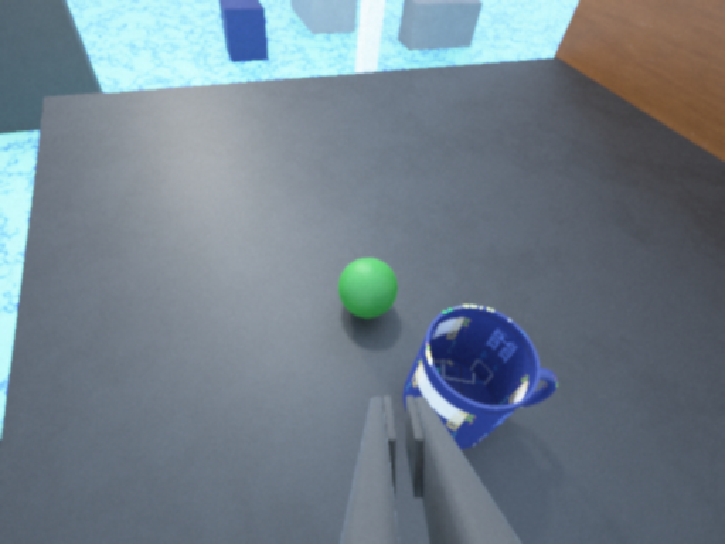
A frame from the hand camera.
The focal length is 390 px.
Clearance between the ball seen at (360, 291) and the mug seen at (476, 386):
62 millimetres
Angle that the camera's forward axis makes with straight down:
41°
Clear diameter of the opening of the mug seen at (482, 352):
89 millimetres
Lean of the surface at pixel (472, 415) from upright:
0°
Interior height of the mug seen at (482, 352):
99 millimetres
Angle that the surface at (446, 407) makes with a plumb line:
0°
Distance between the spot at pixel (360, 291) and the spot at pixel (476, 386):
157 millimetres
